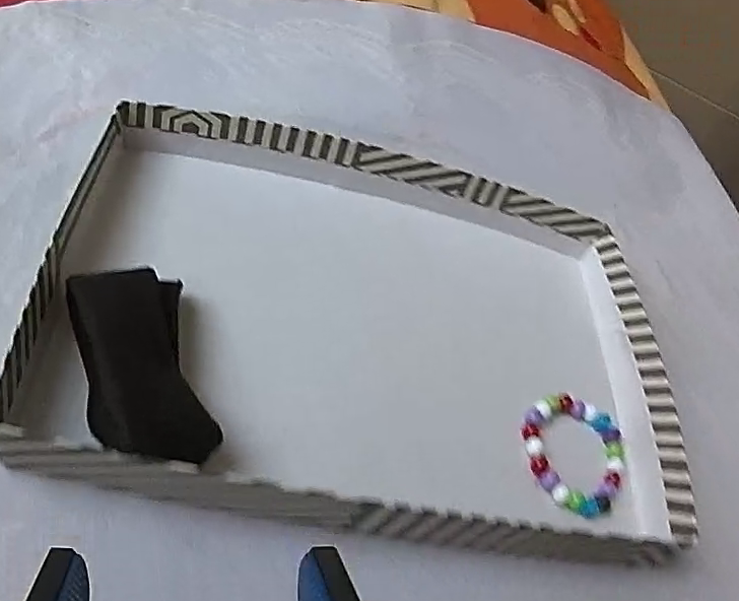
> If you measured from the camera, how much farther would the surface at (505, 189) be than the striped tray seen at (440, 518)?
164 millimeters
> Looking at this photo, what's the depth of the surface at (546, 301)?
392 millimeters
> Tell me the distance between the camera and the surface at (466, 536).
247 millimeters
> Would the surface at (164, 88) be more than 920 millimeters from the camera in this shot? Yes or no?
no
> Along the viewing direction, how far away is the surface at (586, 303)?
409 millimeters
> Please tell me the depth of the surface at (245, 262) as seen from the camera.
327 millimeters
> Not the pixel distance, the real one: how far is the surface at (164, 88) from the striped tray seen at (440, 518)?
309 millimeters
